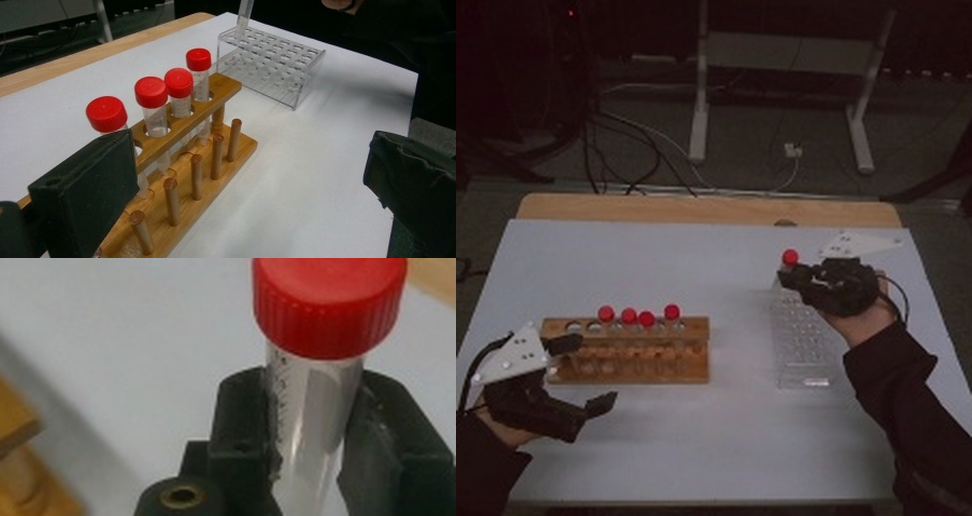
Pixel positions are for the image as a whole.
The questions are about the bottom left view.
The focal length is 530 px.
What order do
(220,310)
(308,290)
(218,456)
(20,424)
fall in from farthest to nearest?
(220,310)
(20,424)
(218,456)
(308,290)

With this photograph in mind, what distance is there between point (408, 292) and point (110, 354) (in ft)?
0.687

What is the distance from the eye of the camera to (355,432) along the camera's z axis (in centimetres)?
8.9

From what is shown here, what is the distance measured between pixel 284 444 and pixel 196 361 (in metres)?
0.248

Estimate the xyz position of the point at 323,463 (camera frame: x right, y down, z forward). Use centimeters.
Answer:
(1.7, 1.4, 9.5)

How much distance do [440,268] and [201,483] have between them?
15.89 inches

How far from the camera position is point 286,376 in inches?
2.99

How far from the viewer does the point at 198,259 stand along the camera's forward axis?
403 millimetres

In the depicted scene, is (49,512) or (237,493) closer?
(237,493)

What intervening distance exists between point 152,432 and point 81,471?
0.043 metres

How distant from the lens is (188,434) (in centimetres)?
29.9

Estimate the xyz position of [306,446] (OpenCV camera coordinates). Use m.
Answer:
(0.013, 0.010, 0.089)

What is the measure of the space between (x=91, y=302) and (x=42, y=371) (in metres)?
0.067

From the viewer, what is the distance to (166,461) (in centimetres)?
28.7

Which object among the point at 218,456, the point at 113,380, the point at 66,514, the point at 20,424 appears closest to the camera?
the point at 218,456

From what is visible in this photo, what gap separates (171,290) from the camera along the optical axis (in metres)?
0.380

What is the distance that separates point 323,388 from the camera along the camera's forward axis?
0.077 m

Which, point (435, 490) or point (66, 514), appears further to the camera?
point (66, 514)

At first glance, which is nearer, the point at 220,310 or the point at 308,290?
the point at 308,290

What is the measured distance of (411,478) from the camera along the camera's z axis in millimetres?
72

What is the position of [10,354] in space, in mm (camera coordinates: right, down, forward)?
(-137, -21, 344)

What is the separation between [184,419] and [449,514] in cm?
24.1

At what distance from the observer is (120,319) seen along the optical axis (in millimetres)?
361
